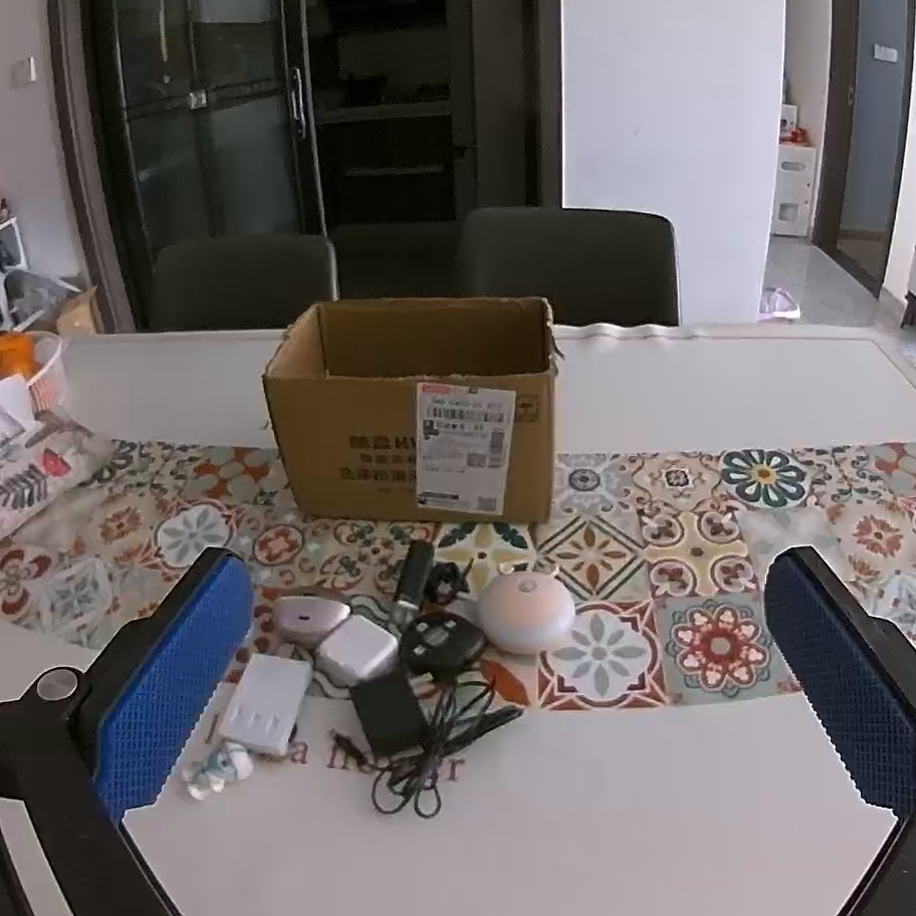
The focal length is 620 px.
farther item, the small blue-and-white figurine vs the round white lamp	the round white lamp
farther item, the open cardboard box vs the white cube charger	the open cardboard box
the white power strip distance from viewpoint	0.357 meters
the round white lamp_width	0.074 meters
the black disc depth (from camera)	0.402 meters
